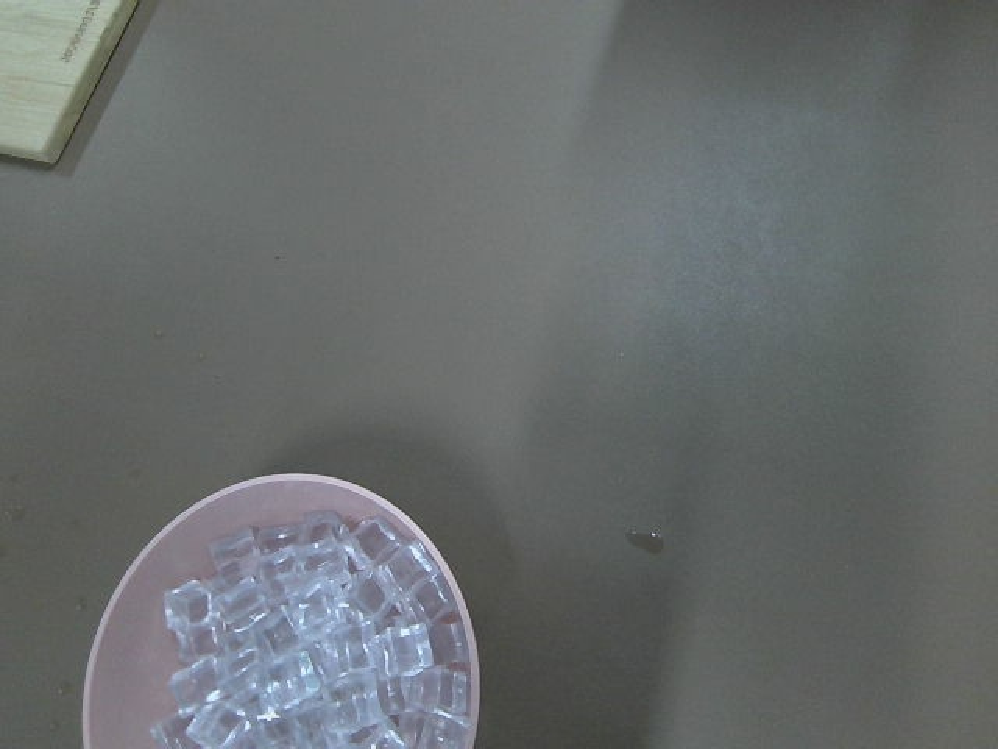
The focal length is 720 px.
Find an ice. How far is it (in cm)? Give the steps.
Pixel: (189, 601)
Opposite edges: (166, 616), (209, 594)
Apparent size = sqrt((209 - 166)^2 + (616 - 594)^2) = 48 px
Physical size ≈ 2.5 cm
Distance = focal length * physical size / apparent size = 720 * 2.5 / 48 = 37.5 cm
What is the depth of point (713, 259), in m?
0.465
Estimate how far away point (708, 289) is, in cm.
46.0
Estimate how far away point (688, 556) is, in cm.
41.4
